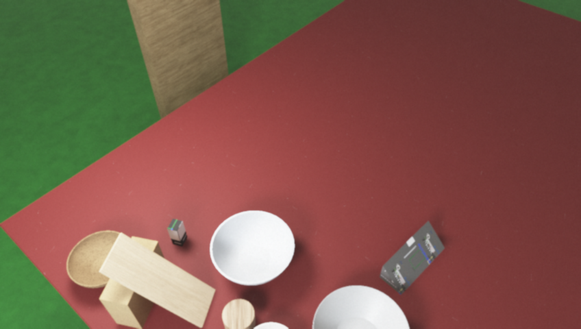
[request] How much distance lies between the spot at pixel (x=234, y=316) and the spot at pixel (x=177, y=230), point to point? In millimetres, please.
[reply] 221 mm
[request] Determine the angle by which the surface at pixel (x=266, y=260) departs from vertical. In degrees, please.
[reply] 89°
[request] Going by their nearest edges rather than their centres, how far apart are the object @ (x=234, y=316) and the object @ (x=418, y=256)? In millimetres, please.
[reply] 271 mm
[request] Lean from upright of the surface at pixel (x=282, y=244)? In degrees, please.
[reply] 38°
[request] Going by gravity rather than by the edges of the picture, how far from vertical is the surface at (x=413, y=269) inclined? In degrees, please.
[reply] 50°
